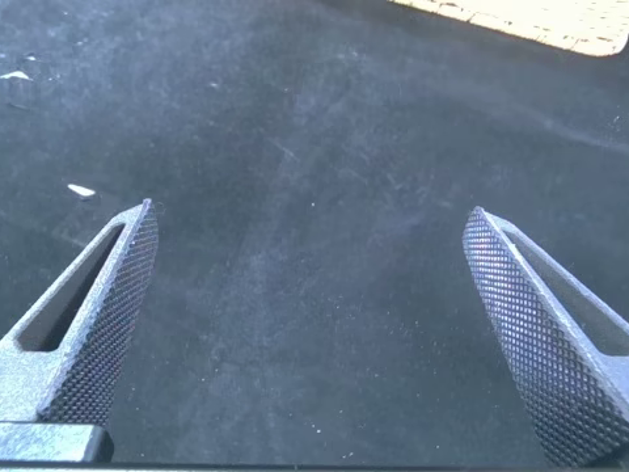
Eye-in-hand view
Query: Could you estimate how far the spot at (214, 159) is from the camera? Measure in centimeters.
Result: 32.4 centimeters.
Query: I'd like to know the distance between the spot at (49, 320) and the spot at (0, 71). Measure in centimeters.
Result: 37.6 centimeters.
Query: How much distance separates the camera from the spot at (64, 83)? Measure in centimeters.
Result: 34.3 centimeters.
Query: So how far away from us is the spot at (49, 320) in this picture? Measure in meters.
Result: 0.083 meters.
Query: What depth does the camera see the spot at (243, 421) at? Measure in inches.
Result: 10.2 inches.
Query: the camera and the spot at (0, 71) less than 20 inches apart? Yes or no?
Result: Yes.
